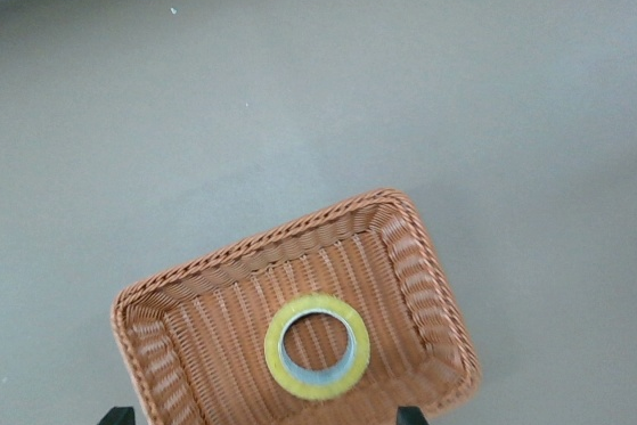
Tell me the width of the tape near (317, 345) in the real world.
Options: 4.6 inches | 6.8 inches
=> 4.6 inches
